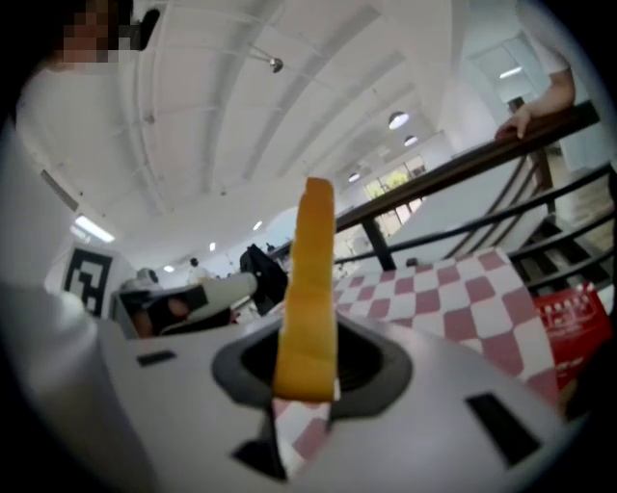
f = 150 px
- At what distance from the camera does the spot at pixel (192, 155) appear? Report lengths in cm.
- 212.6 cm.
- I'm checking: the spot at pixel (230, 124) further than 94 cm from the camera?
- Yes
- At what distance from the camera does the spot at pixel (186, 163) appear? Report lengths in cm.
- Estimated at 217.2 cm.
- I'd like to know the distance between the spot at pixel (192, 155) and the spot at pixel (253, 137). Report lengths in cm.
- Straight line: 144.6 cm.
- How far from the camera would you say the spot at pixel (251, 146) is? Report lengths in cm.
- Depth: 312.3 cm.
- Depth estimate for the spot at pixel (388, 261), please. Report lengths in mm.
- 608 mm, roughly.
